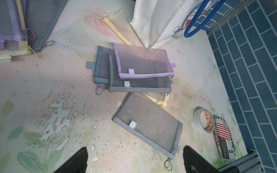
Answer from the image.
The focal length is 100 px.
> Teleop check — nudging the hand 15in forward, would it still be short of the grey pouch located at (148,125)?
Nope.
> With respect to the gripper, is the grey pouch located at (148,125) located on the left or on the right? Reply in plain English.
To center on the grey pouch located at (148,125), the arm must translate right.
